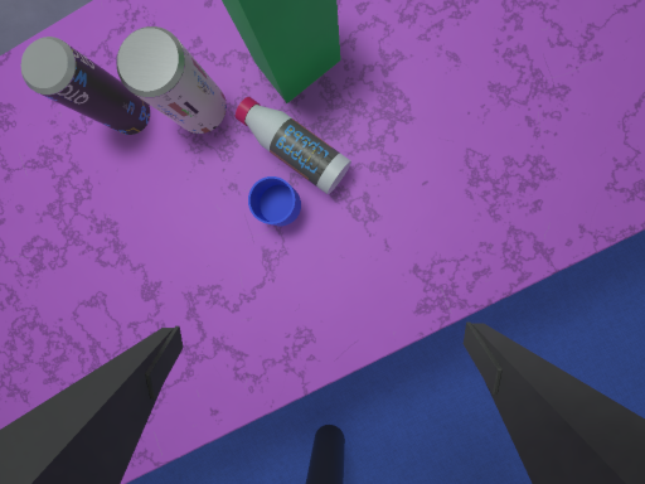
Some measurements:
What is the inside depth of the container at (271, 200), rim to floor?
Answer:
43 millimetres
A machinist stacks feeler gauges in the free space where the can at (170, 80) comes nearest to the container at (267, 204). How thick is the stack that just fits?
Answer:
97 millimetres
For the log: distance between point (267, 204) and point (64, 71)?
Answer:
228 millimetres
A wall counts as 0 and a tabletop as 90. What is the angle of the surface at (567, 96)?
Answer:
90 degrees
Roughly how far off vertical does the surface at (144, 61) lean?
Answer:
90 degrees
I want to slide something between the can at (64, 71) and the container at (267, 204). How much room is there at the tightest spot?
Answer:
169 millimetres
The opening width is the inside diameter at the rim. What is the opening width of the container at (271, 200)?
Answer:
47 millimetres
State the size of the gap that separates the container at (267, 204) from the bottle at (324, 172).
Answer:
17 millimetres
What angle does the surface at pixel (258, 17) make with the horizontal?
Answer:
90 degrees
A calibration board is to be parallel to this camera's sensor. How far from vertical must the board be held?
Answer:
85 degrees
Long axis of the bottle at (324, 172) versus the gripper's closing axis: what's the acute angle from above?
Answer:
37 degrees
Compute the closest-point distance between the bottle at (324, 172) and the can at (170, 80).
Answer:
23 millimetres
